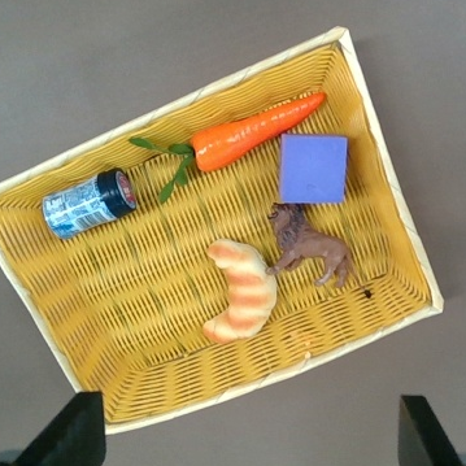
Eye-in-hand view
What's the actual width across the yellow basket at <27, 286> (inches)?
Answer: Approx. 15.0 in.
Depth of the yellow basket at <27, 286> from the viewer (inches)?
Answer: Approx. 19.6 in.
